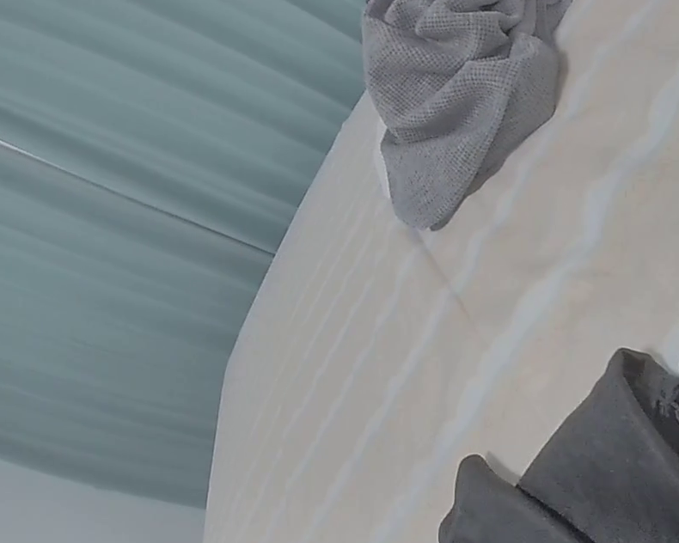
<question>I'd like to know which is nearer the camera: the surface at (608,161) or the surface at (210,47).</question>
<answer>the surface at (608,161)</answer>
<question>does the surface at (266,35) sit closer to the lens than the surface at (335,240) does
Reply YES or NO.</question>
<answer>NO</answer>
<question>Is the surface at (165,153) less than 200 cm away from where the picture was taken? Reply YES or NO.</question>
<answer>YES</answer>
